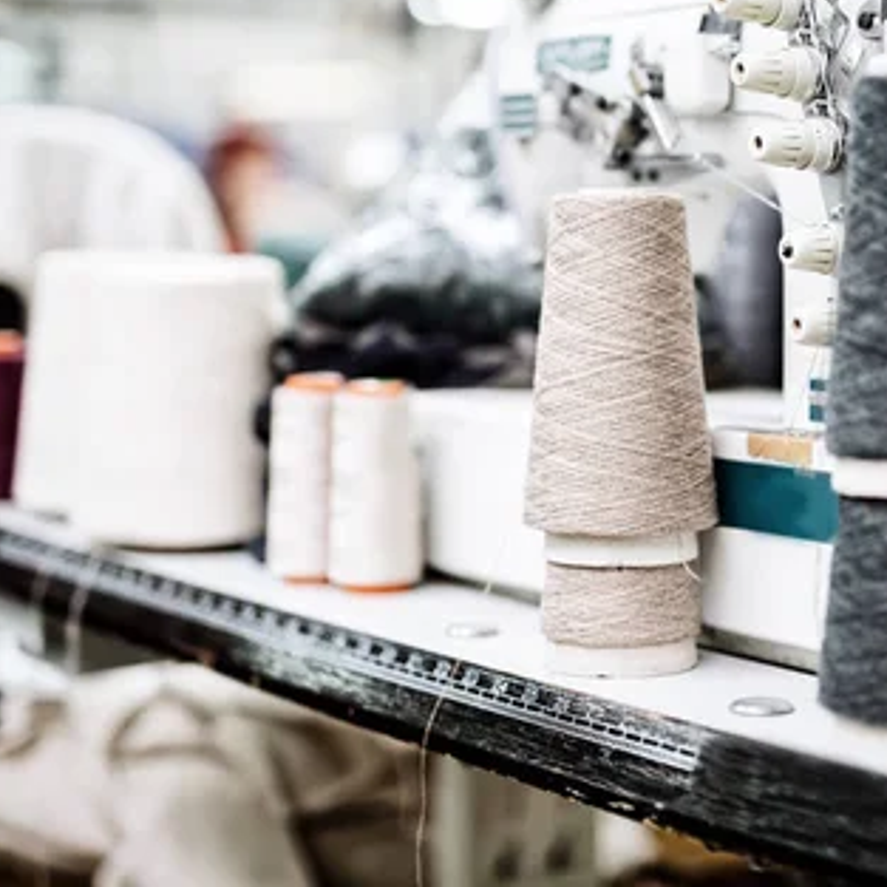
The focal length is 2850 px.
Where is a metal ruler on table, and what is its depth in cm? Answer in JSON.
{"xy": [361, 653], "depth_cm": 153.4}
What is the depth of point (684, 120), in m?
1.614
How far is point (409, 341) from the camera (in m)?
1.833
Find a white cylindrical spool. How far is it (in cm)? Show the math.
Pixel: (151, 395)
Opposite edges: (148, 545), (154, 253)
Apparent span = sqrt((154 - 148)**2 + (545 - 253)**2) = 292 px
Real span ~ 18.9 cm
Distance = focal length * real span / apparent span = 2850 * 18.9 / 292 = 184.5 cm
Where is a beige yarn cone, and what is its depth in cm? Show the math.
Pixel: (619, 375)
Opposite edges: (616, 191), (622, 537)
Apparent span = sqrt((622 - 616)**2 + (537 - 191)**2) = 346 px
Real span ~ 16.9 cm
Distance = focal length * real span / apparent span = 2850 * 16.9 / 346 = 139.2 cm
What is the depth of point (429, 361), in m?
1.826
